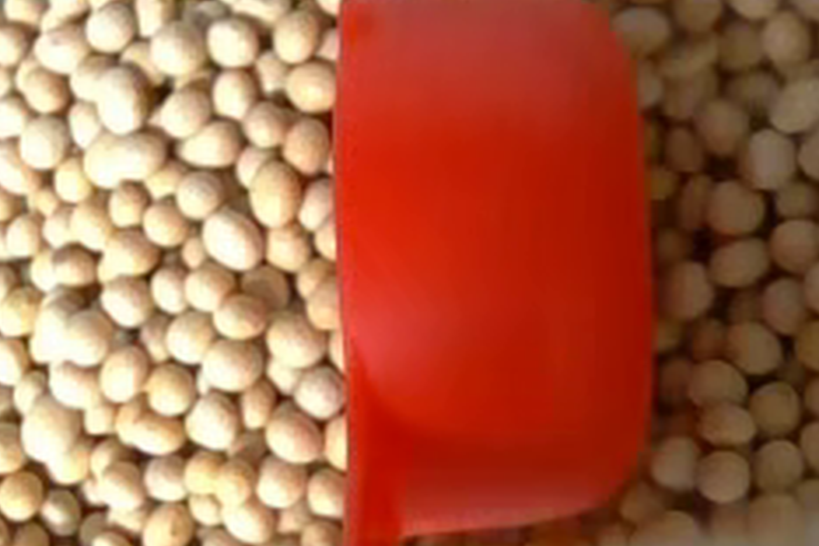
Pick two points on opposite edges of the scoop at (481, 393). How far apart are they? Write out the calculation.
True span ≈ 2.9 cm
Endpoints: (351, 393), (649, 393)
Span in the image = 649 - 351 = 298 px
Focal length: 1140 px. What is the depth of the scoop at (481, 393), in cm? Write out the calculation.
Distance = focal length * true span / span in the image = 1140 * 2.9 / 298 = 11.1 cm
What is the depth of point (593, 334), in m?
0.108
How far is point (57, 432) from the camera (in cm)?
14.8
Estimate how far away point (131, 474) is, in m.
0.146
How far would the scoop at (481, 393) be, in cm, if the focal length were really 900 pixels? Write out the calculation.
Distance = focal length * true span / span in the image = 900 * 2.9 / 298 = 8.8 cm
